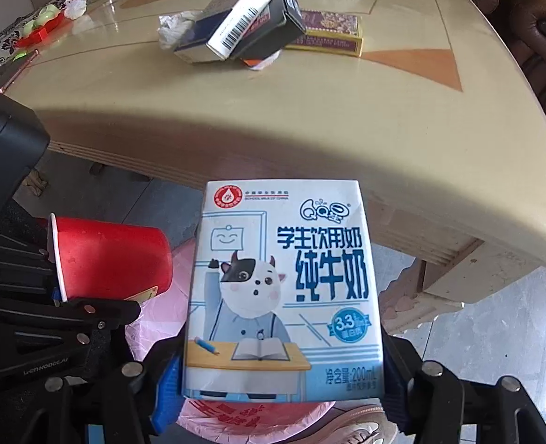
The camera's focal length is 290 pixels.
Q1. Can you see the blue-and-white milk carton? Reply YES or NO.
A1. YES

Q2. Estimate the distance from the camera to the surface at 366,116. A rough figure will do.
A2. 165mm

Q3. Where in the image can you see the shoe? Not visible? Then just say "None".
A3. 331,434

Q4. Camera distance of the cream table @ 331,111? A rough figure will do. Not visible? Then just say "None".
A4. 168mm

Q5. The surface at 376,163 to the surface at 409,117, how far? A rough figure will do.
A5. 52mm

